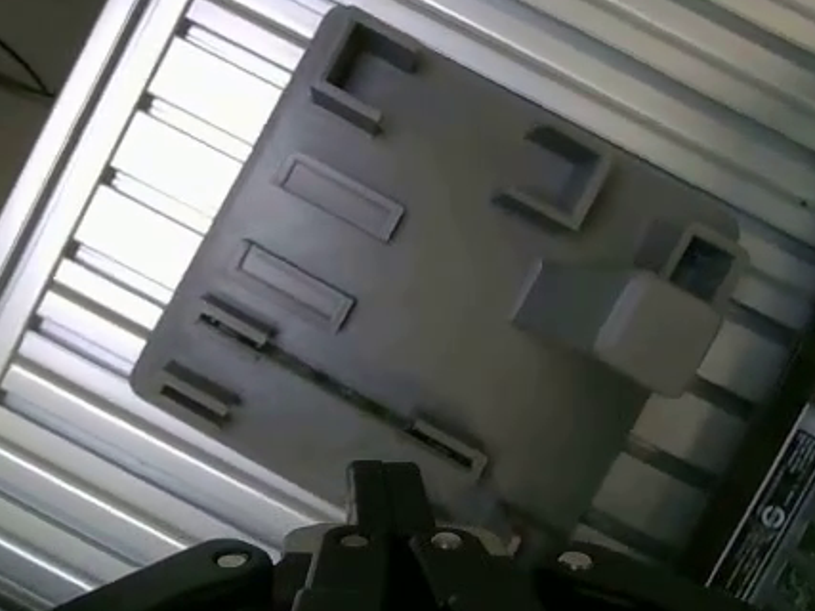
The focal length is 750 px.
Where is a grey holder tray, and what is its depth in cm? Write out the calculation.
Position in the image: (439, 279)
Opposite edges: (231, 193), (638, 413)
Apparent size = √((638 - 231)² + (413 - 193)²) = 463 px
Actual size ≈ 21.6 cm
Depth = focal length · actual size / apparent size = 750 · 21.6 / 463 = 35.0 cm
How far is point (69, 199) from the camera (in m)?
0.360
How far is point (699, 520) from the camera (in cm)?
34.0
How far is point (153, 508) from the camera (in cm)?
36.1
